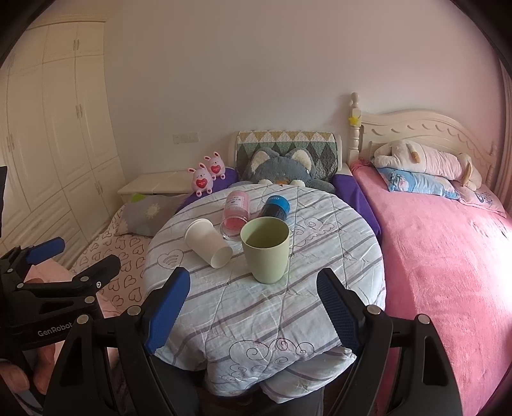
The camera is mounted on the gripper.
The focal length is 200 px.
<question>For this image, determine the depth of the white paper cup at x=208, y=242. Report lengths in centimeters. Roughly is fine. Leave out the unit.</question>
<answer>37</answer>
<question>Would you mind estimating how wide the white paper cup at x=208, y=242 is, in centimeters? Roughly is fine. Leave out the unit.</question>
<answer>6</answer>
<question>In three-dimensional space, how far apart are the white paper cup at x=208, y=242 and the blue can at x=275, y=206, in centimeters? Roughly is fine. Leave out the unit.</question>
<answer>17</answer>
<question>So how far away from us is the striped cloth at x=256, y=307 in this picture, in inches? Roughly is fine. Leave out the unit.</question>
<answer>12</answer>
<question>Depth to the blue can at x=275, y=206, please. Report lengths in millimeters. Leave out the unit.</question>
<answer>448</answer>
